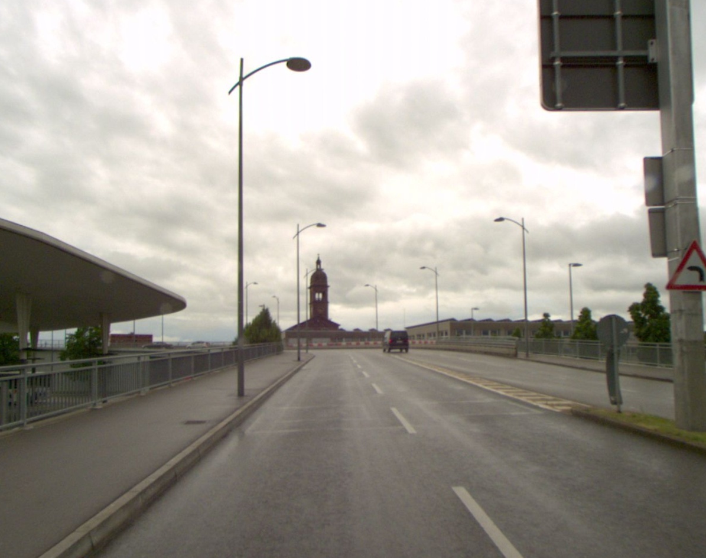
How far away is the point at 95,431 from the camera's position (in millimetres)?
8554

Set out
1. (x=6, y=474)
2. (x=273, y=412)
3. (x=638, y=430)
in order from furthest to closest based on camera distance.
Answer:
(x=273, y=412) → (x=638, y=430) → (x=6, y=474)

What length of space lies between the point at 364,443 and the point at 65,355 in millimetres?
72848

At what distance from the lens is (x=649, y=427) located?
8927 mm

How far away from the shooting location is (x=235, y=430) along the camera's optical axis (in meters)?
9.36

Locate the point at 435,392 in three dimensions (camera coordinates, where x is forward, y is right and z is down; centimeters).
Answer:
(1501, 226, 323)

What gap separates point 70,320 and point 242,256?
31923 millimetres

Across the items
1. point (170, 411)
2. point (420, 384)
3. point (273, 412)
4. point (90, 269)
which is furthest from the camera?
point (90, 269)

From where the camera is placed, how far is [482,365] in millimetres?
27834

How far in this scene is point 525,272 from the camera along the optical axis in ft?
110

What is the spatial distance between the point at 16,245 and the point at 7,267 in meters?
2.47

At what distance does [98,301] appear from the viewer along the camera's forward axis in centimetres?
2873

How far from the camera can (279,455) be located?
741 centimetres

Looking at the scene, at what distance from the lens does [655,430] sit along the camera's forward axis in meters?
8.40

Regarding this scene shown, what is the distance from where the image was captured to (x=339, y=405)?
12.8 meters

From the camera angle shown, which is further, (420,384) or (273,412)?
(420,384)

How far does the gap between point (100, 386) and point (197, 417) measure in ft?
7.63

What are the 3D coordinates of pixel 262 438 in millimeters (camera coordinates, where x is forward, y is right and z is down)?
(8771, -1553, 2695)

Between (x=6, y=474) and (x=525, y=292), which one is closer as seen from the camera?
(x=6, y=474)

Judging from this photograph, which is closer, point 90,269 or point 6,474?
point 6,474

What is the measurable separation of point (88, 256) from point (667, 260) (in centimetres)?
2020

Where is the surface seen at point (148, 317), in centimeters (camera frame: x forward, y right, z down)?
(4001, -1561, 301)

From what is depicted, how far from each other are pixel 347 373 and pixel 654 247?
53.9ft
